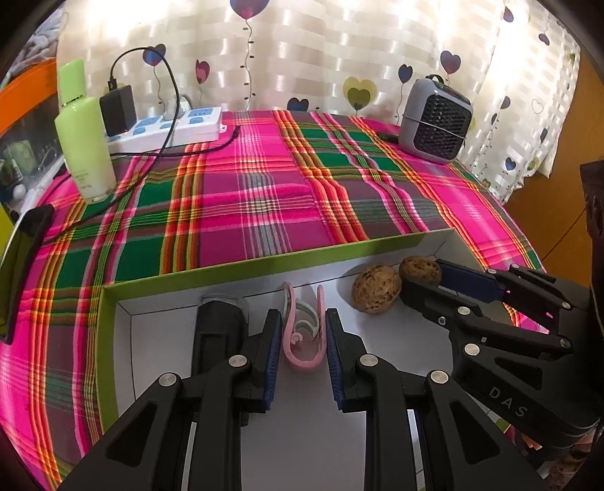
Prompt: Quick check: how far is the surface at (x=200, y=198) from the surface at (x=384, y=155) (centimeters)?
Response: Roughly 24.8 cm

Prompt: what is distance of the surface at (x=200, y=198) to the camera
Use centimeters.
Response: Roughly 18.2 cm

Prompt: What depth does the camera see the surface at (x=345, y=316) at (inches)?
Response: Roughly 5.4 in

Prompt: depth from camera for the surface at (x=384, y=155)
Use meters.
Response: Roughly 0.290 m

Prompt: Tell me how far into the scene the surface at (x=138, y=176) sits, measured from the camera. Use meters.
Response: Roughly 0.196 m

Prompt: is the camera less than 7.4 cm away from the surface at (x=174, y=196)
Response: No

